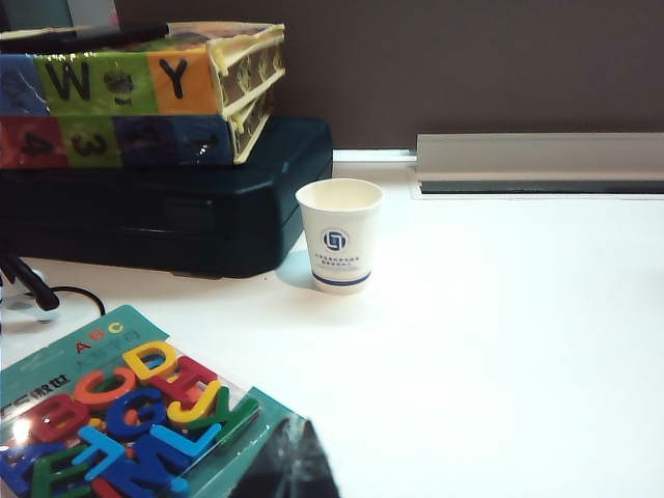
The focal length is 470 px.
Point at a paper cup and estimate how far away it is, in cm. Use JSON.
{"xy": [333, 256], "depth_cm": 39.2}
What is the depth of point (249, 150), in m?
0.481
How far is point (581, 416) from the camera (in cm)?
29.4
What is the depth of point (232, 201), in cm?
40.4
